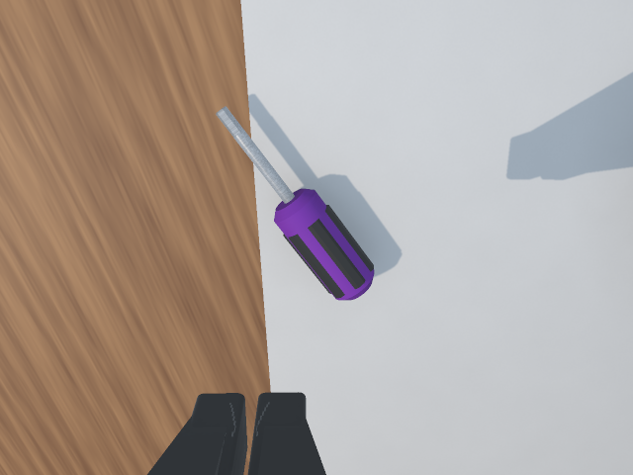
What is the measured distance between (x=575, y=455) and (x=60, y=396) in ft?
0.800

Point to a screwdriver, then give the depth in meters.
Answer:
(312, 228), 0.193 meters

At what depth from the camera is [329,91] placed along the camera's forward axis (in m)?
0.195

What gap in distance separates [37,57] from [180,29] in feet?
0.172

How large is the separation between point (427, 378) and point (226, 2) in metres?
0.174

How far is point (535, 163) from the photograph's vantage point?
0.673 feet

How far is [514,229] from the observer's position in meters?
0.215

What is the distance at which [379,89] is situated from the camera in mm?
195

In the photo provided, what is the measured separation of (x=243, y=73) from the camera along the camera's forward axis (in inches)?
7.70

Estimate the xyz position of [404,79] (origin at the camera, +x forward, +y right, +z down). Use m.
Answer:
(0.194, 0.032, -0.057)

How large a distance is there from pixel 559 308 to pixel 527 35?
0.113 metres

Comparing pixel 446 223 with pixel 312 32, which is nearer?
pixel 312 32

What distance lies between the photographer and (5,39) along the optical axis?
0.629 feet

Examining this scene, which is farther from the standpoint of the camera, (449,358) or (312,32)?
(449,358)

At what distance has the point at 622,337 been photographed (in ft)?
0.768

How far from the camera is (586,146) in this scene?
20.3 centimetres

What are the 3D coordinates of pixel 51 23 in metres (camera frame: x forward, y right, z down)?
(0.190, -0.091, -0.074)

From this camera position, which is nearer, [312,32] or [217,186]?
[312,32]
